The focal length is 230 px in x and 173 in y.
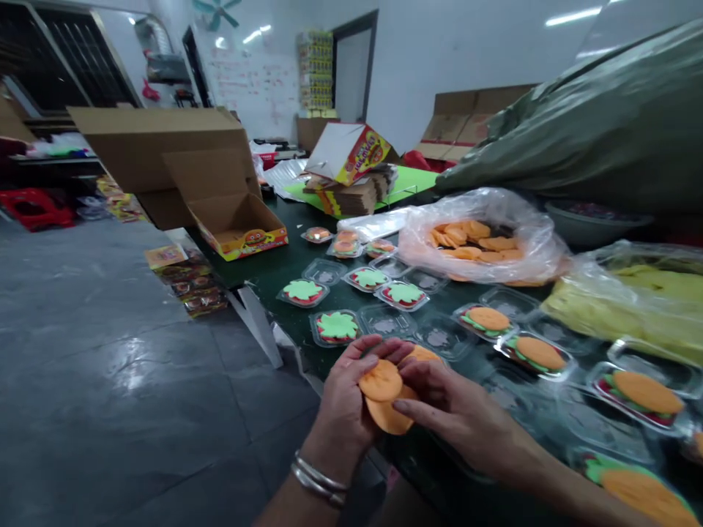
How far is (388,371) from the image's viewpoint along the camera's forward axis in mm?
266

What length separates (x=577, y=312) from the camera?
0.495 m

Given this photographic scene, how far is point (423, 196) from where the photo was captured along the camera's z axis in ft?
3.584

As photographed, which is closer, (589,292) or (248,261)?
(589,292)

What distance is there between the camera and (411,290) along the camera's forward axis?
19.50 inches

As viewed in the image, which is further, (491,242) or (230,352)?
(230,352)

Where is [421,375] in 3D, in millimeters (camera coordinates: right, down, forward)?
(73, 159, 259)

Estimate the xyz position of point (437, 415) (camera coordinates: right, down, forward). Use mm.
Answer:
(74, 177, 213)

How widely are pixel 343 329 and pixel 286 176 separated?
1.321m

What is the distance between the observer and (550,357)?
0.380m

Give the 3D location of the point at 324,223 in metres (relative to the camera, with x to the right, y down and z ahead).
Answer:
(-0.146, -0.272, 1.196)

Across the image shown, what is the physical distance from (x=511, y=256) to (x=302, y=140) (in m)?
3.521

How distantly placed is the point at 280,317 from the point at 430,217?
0.485 meters

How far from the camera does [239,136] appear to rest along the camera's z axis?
633 millimetres

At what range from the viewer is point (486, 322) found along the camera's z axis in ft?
1.397

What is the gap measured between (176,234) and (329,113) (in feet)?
9.434

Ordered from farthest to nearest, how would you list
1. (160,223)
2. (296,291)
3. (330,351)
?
(160,223)
(296,291)
(330,351)

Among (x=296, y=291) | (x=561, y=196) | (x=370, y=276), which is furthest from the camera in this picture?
(x=561, y=196)

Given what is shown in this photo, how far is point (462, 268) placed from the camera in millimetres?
536

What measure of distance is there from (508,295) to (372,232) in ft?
1.353

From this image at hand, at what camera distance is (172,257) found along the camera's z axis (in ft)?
3.367

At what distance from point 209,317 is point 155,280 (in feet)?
1.961

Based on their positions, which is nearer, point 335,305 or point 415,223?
point 335,305
